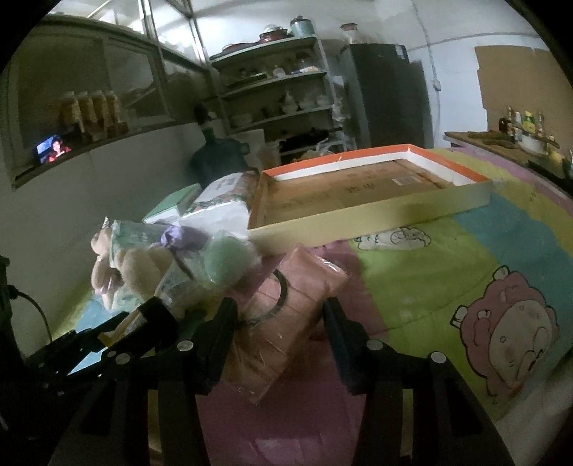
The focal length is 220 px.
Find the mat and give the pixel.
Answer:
(501, 251)

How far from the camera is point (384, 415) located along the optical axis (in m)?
0.042

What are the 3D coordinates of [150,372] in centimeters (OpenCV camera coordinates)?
(-4.8, 4.7, 6.0)

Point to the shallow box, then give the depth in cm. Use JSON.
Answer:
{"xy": [375, 212], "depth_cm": 19.3}

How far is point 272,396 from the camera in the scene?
0.351ft

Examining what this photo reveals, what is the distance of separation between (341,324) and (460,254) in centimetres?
14.5

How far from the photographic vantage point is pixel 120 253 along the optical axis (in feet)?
0.575

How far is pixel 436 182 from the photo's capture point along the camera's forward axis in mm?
261

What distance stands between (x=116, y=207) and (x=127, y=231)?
40.3cm

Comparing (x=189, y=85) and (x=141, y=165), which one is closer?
(x=141, y=165)

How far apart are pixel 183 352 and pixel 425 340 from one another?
0.132 m

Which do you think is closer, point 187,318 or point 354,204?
point 187,318

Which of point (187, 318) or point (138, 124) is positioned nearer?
point (187, 318)

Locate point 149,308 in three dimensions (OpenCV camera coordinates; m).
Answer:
(-0.099, 0.048, 0.140)

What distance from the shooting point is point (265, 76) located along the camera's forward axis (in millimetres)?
1525

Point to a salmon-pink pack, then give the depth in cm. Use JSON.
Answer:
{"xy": [283, 323], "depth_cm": 11.0}

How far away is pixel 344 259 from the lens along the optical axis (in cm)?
19.1

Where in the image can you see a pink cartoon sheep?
[508, 330]

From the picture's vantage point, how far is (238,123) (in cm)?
176.1

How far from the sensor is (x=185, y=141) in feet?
3.151

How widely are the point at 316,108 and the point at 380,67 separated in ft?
2.373
